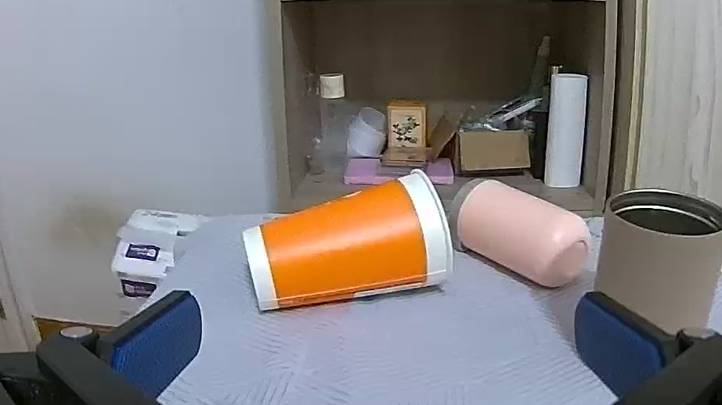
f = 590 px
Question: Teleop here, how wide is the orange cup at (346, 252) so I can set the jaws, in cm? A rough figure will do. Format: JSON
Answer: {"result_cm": 7}

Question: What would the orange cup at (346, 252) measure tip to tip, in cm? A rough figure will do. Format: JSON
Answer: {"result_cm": 14}

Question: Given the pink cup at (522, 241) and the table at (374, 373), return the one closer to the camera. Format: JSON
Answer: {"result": "table"}

